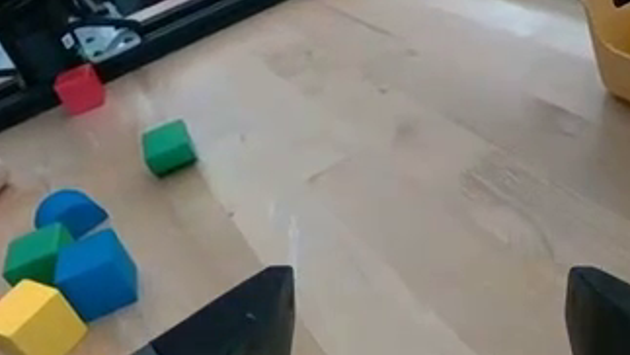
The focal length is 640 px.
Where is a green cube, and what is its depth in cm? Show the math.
Location: (168, 155)
Edge pixels: (145, 157), (189, 140)
Size in pixels = sqrt((189 - 145)^2 + (157 - 140)^2) = 47 px
True size: about 3.0 cm
Depth = focal length * true size / size in pixels = 640 * 3.0 / 47 = 40.9 cm
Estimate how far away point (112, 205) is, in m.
0.408
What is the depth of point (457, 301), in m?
0.269
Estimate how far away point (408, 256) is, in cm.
29.9
